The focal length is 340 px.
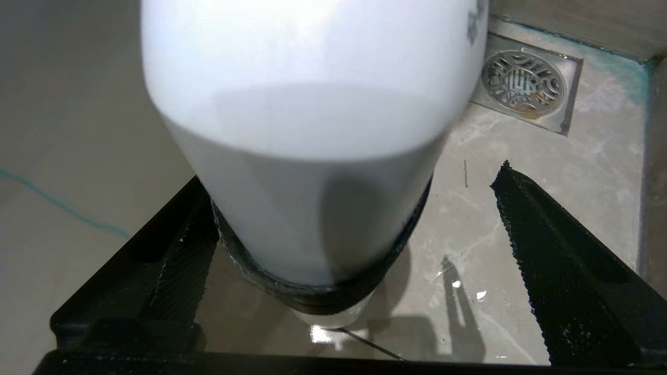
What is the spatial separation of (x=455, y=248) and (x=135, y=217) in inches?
10.01

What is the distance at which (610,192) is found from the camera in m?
0.28

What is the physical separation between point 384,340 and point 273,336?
80mm

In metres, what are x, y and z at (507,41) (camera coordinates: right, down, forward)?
(0.178, -0.155, 0.353)

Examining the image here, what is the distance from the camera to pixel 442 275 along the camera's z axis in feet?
0.84

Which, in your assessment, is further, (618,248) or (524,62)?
(524,62)

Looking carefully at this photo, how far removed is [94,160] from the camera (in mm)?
276

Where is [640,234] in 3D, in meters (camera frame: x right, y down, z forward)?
(0.238, 0.037, 0.264)

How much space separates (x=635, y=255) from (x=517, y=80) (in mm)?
184

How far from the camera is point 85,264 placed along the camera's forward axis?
24.1 cm

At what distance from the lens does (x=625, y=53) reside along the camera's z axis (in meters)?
0.34

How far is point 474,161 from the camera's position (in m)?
0.30

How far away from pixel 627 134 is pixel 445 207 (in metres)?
0.19

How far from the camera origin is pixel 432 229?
0.27 meters

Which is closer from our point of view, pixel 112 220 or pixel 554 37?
pixel 112 220

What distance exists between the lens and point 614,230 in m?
0.27

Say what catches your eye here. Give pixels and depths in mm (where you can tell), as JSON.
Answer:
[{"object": "floor drain", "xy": [523, 84], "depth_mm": 331}, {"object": "white rounded container", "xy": [313, 104]}]
